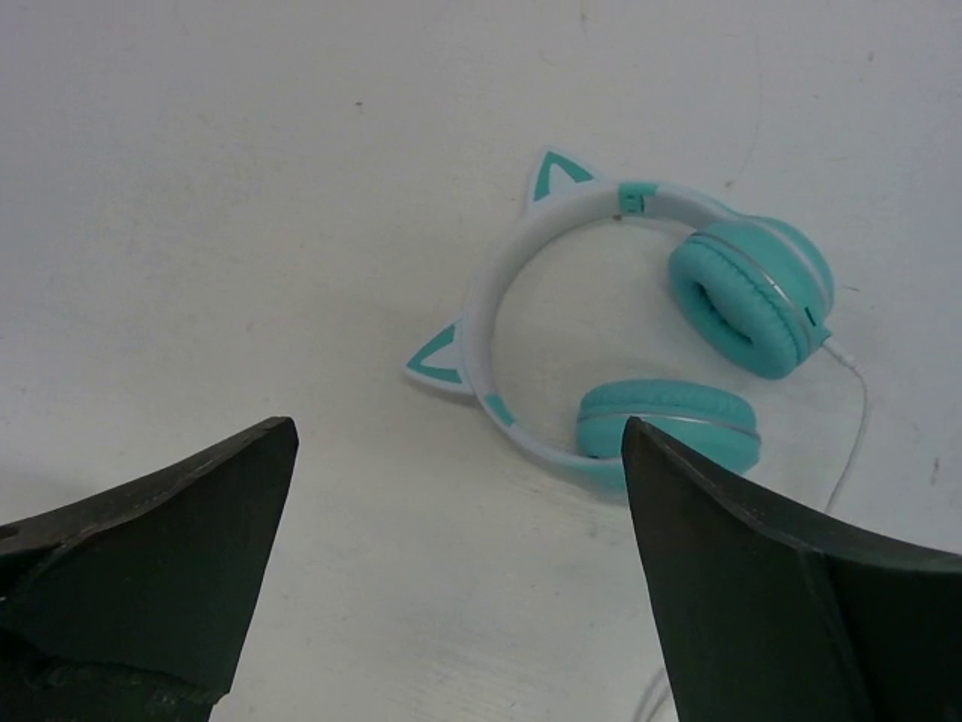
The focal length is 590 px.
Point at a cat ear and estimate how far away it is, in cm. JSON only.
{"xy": [436, 367], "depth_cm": 34.3}
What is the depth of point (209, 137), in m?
0.440
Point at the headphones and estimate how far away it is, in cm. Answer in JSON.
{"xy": [753, 286], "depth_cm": 27.9}
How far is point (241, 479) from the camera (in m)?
0.119
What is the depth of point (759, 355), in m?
0.300
